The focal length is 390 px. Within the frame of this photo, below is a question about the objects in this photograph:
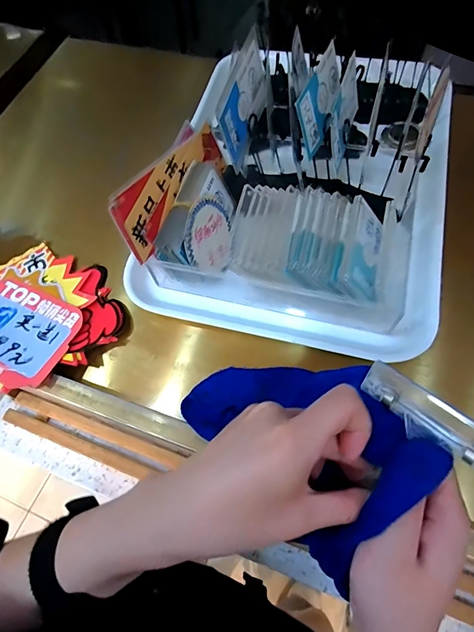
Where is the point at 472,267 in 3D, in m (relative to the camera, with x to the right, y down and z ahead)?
(0.417, -0.086, 0.691)

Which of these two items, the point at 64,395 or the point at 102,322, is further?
the point at 102,322

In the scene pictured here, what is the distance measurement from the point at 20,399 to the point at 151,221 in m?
0.55

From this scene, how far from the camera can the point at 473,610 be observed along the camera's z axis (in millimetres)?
548

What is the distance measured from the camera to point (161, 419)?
332mm

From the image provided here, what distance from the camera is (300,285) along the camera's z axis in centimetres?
33.1

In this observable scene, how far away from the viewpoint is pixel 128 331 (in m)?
0.39

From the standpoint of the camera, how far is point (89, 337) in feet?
1.22

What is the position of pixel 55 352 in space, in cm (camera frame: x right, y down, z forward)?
(-16.7, 3.3, 35.9)

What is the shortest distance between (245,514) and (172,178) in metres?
0.30

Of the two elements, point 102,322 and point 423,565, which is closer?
point 423,565

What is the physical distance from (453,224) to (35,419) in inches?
33.04

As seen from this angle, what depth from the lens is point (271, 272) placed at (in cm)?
33.0

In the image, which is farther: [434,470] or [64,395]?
[64,395]

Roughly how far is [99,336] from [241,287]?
0.14m

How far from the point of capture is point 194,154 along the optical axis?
40.0 cm

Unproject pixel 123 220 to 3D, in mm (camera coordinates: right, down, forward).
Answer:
(-94, -79, 322)

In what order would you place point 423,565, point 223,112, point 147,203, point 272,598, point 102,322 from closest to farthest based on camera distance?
point 423,565 → point 223,112 → point 147,203 → point 102,322 → point 272,598

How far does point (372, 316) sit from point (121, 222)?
23.3 cm

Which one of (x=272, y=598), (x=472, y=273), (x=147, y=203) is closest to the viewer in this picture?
(x=147, y=203)

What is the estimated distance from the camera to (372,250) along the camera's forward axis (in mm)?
343

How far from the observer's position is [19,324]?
38.3cm

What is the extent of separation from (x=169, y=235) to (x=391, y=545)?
0.27 metres
